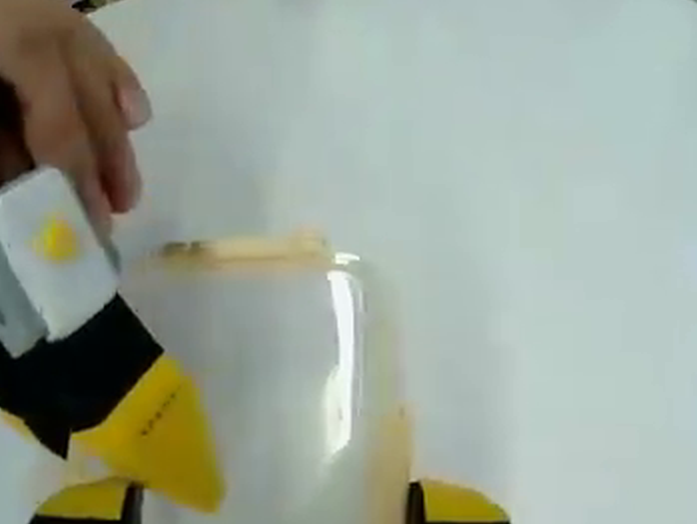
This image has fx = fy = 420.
**Question:** How far is the surface at <484, 165> away from the surface at <620, 225>?
**Answer:** 4 inches

**Question:** The surface at <488, 425> closer than the surface at <408, 127>?
**Answer:** yep

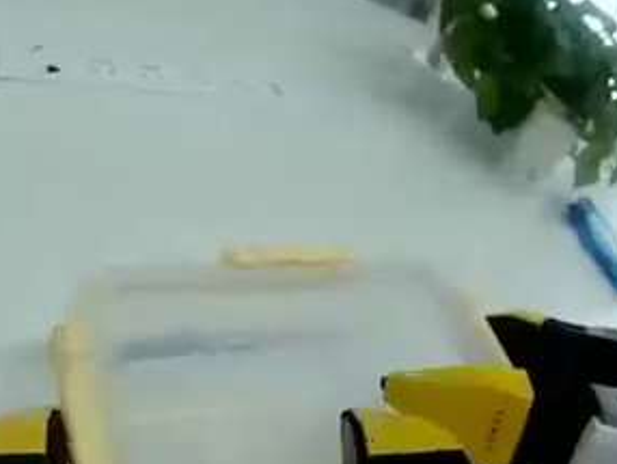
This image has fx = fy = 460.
**Question:** How far is the surface at <492, 290> away from the surface at <514, 180>?
**Answer:** 11 inches

**Question:** The surface at <231, 331> closer than the surface at <492, 290>?
**Answer:** yep

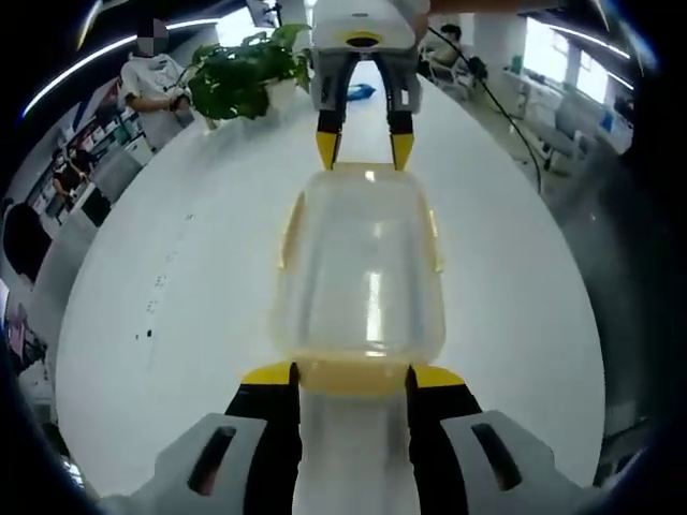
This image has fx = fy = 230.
**Question:** How far is the surface at <167, 349> away from the surface at <217, 184>?
**Answer:** 12 inches

**Question:** The surface at <167, 349> closer than the surface at <232, 91>?
**Answer:** yep

